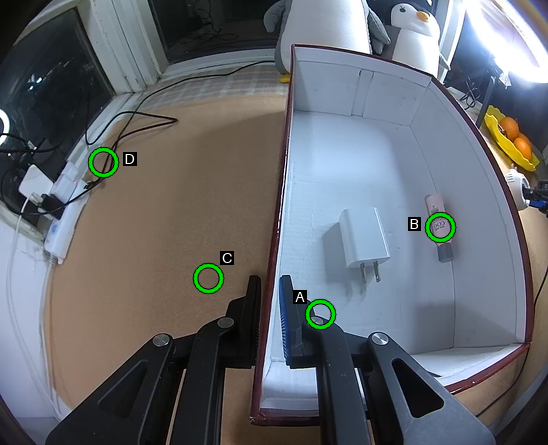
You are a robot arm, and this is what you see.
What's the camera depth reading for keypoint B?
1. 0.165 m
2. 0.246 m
1. 0.165 m
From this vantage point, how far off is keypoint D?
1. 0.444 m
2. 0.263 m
2. 0.263 m
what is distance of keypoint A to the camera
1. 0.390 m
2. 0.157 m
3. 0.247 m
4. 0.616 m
2. 0.157 m
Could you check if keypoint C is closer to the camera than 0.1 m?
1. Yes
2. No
2. No
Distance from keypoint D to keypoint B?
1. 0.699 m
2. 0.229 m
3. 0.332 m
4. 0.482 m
4. 0.482 m
